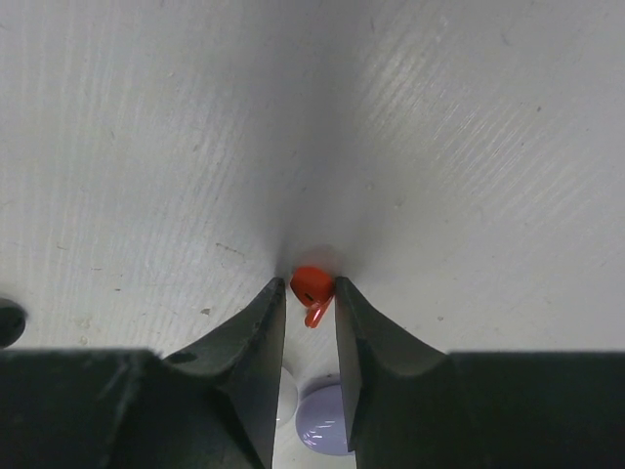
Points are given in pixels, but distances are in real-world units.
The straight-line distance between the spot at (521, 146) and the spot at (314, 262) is 3.2 inches.
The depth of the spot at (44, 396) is 1.2 inches.
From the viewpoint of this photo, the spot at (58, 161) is 4.6 inches away.
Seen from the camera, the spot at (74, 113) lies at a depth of 4.3 inches.
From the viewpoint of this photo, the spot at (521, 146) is 4.7 inches away.
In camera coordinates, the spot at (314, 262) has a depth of 5.7 inches.
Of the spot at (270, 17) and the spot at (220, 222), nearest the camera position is the spot at (270, 17).
